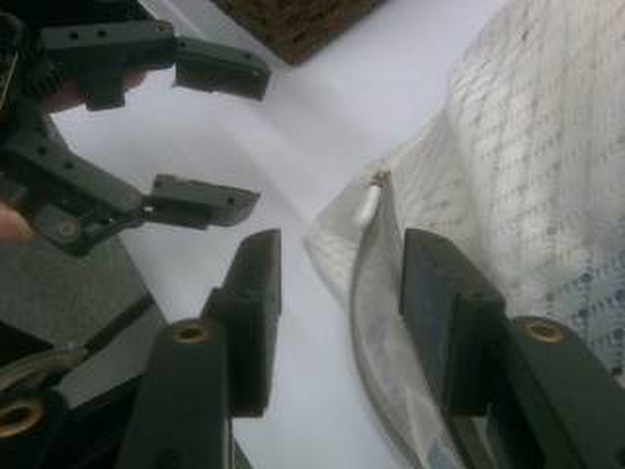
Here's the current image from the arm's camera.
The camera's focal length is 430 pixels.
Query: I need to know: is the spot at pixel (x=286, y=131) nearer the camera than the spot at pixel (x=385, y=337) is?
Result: No
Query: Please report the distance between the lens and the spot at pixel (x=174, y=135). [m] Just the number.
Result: 0.28
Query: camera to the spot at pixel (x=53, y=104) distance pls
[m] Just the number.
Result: 0.18
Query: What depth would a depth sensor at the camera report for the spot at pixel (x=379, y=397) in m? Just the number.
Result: 0.19
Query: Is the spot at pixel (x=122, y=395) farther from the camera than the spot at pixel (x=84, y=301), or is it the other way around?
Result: spot at pixel (x=84, y=301)
